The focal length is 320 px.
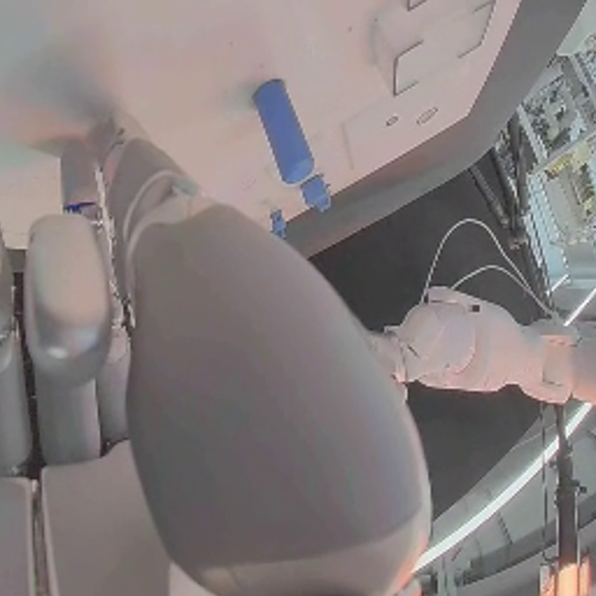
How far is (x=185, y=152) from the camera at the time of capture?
0.154 m

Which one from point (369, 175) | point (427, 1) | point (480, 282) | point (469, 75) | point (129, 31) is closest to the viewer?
point (129, 31)

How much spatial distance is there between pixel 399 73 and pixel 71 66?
16.2 cm

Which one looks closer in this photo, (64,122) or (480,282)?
(64,122)

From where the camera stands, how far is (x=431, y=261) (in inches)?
29.59

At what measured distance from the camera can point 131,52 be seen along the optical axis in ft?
0.278

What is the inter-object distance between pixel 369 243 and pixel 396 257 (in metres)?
0.073

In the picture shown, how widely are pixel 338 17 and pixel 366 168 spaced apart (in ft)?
0.766

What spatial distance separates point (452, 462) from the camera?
3.325ft

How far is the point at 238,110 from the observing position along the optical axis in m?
0.147

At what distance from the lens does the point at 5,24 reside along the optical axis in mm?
47

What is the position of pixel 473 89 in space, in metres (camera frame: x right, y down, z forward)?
(0.192, -0.158, 0.279)

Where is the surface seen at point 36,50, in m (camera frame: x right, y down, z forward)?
(-0.079, -0.062, 0.060)

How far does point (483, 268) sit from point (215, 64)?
0.803m

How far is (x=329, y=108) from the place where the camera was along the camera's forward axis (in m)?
0.193

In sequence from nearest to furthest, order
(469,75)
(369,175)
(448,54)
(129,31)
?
(129,31), (448,54), (469,75), (369,175)

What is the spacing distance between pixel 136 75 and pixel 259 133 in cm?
9.2

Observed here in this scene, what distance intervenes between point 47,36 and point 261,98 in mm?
95

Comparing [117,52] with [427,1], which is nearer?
[117,52]

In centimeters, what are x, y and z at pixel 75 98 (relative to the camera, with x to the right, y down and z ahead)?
(-8.1, -6.0, 8.6)

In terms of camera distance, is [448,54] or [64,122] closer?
[64,122]

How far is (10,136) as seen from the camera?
0.258 feet

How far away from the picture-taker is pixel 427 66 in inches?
6.45
